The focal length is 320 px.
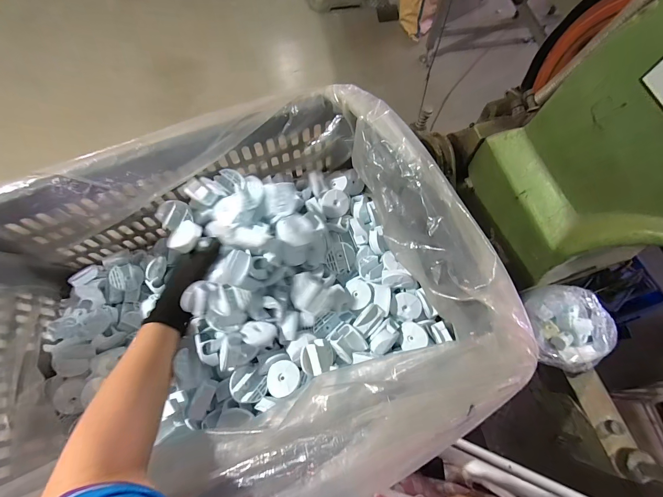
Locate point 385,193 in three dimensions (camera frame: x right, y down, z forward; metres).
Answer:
(0.069, -0.071, 0.408)

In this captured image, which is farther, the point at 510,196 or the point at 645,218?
the point at 510,196

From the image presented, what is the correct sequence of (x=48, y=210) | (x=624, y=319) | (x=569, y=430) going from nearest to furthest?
(x=48, y=210), (x=569, y=430), (x=624, y=319)

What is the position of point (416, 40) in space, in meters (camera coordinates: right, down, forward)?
(0.559, -1.371, 2.072)

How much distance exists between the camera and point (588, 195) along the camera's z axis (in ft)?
1.051

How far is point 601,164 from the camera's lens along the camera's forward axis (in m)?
0.299

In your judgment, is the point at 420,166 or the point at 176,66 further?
the point at 176,66

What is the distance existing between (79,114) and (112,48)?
50.9 centimetres

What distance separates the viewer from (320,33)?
7.023 ft

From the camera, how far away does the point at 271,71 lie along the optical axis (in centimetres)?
227.0

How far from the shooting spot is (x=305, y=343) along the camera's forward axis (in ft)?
1.405

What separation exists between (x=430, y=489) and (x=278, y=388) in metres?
0.206

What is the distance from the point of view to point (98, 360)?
1.545ft

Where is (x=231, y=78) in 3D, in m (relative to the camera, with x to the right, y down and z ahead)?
(-0.730, -1.247, 2.307)

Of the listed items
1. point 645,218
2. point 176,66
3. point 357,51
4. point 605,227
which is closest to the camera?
point 645,218

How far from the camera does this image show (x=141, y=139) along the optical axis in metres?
0.410

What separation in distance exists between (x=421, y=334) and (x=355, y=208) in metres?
0.233

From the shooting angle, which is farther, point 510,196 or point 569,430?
point 569,430

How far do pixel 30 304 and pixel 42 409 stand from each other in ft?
0.556

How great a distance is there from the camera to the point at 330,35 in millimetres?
2133

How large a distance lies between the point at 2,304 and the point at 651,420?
5.893 feet

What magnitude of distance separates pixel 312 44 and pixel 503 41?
1224 millimetres

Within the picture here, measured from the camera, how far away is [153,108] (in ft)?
7.581
